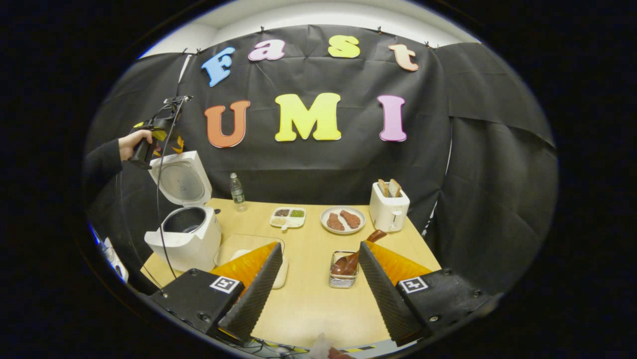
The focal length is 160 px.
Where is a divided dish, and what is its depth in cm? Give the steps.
Pixel: (287, 217)
Edge pixels: (270, 218), (305, 218)
Apparent size = 305 - 270 = 35 px
Physical size ≈ 16.3 cm
Distance from the camera = focal length * physical size / apparent size = 160 * 16.3 / 35 = 74.5 cm
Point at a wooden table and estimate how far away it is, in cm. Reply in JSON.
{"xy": [308, 304], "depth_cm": 30.1}
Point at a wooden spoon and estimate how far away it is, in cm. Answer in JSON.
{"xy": [353, 259], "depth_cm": 35.8}
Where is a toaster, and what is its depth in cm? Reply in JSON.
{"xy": [388, 207], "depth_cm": 54.4}
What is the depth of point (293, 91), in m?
0.744
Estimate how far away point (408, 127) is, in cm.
78.0
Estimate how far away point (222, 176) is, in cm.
88.3
